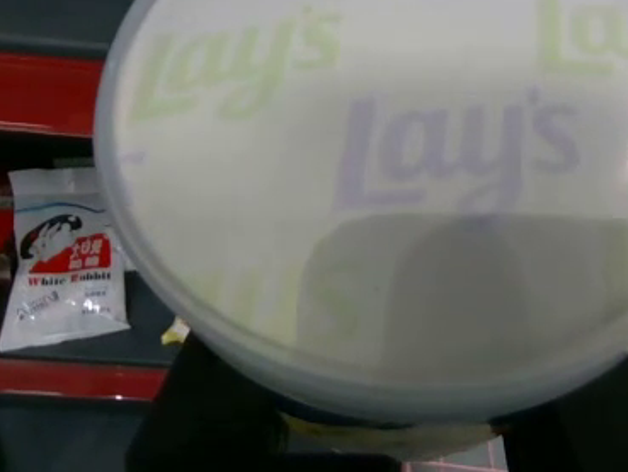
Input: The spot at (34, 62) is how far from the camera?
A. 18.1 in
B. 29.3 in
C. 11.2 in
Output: C. 11.2 in
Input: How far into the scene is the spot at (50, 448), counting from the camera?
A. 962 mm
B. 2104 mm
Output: A. 962 mm
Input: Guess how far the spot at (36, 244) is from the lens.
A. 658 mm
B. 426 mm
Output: A. 658 mm
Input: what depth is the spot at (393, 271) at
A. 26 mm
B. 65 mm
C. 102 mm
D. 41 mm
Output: B. 65 mm
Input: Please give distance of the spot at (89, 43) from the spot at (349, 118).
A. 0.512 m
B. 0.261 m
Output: B. 0.261 m
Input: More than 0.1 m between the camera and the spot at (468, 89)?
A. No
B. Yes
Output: A. No
